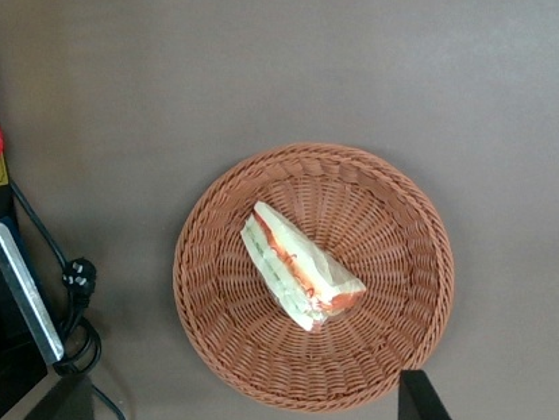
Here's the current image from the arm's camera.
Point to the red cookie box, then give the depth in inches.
Not visible
Give the pixel coordinates of a sandwich.
(x=299, y=269)
Pixel (x=467, y=335) is how far from the camera?
About 23.6 in
Find the depth of pixel (x=498, y=350).
About 23.6 in
